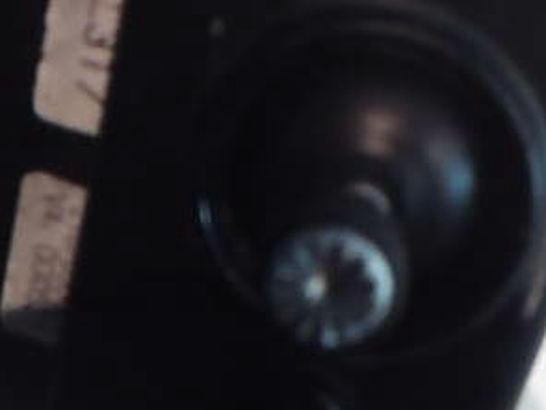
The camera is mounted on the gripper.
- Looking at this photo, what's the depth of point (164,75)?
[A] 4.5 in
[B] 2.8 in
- B
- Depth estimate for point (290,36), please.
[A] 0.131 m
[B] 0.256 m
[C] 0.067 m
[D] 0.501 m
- C
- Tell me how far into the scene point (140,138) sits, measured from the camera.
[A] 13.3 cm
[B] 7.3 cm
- B
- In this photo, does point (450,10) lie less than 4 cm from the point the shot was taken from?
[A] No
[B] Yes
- A
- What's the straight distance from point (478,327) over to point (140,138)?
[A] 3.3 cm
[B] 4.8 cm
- A
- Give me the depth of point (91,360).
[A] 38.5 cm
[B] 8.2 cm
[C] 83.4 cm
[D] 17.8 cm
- B
